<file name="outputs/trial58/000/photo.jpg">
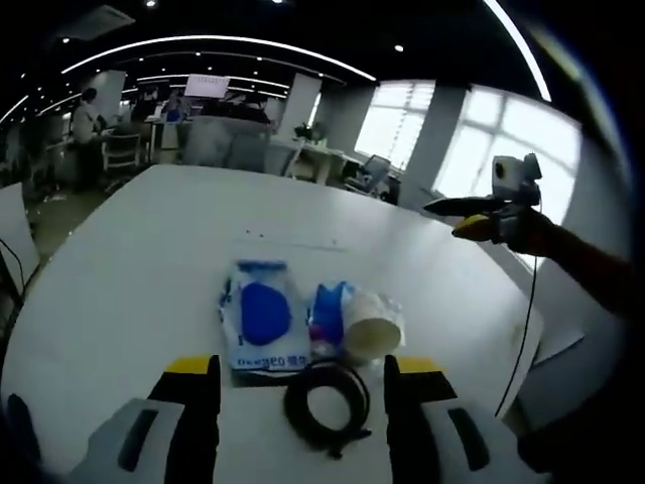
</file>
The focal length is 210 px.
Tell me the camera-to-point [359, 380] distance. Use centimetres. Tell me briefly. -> 24.7 centimetres or so.
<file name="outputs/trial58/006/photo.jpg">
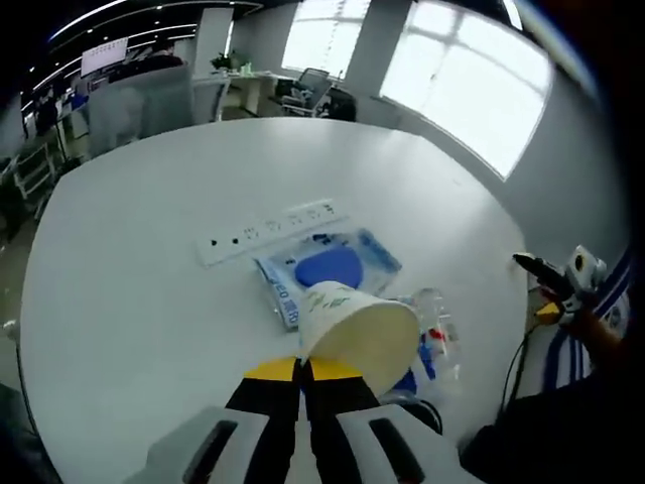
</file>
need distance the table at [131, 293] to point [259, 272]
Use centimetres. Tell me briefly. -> The distance is about 20.2 centimetres.
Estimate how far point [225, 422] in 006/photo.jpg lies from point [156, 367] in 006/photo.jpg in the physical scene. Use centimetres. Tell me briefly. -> Roughly 22.0 centimetres in a straight line.
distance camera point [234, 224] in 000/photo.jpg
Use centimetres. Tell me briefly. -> Roughly 48.7 centimetres from the viewpoint.
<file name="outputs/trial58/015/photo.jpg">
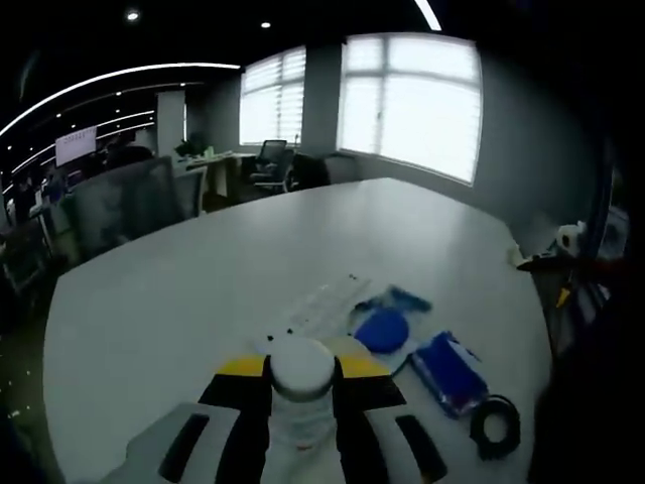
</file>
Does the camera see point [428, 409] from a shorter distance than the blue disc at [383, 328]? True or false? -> true
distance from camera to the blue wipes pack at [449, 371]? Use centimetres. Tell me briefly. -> Roughly 22.6 centimetres.
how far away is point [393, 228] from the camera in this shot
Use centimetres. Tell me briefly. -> Depth: 67.7 centimetres.
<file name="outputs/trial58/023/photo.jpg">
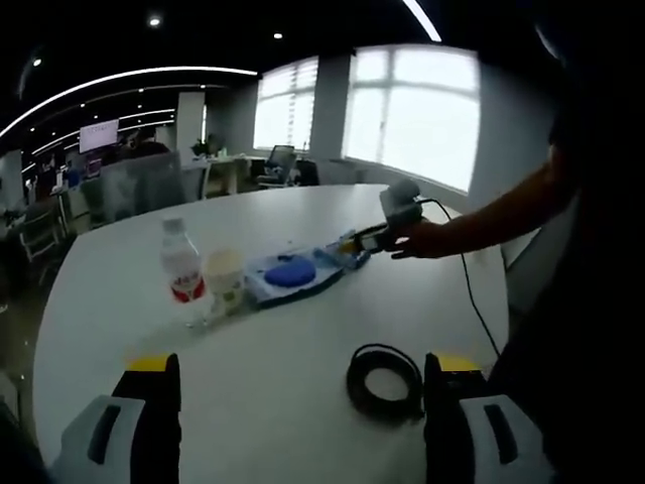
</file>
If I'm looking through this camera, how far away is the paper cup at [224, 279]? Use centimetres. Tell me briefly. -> 29.7 centimetres from the camera.
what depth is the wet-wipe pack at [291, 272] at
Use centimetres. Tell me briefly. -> That's 42.5 centimetres.
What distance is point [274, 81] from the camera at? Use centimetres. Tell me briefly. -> The depth is 324.2 centimetres.
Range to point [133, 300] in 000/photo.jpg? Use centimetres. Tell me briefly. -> I'd say 23.7 centimetres.
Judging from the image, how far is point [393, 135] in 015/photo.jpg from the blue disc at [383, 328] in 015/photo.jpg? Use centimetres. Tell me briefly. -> Approximately 247.2 centimetres.
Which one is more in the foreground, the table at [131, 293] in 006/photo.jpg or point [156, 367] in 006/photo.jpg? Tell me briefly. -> That would be point [156, 367] in 006/photo.jpg.
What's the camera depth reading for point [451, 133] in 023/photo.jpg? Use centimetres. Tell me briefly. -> Maybe 162.8 centimetres.
